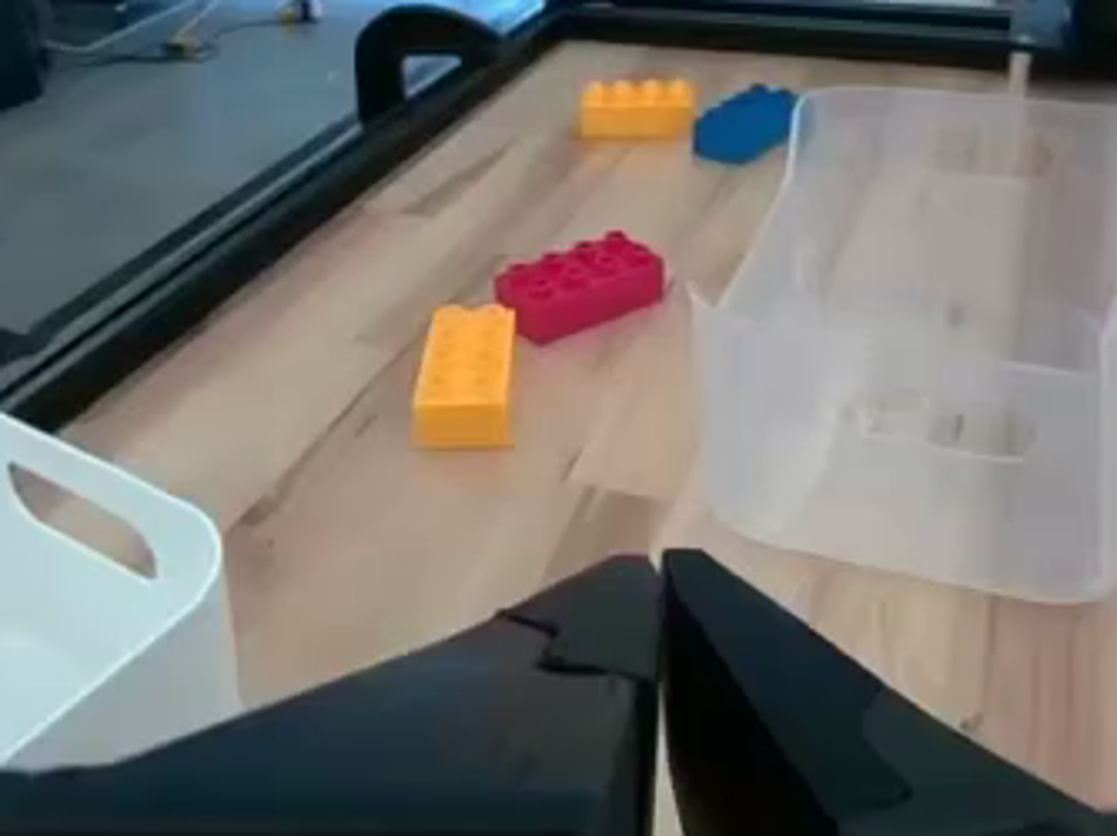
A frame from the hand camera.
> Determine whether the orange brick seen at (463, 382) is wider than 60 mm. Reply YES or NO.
NO
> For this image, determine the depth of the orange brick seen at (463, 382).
379 mm
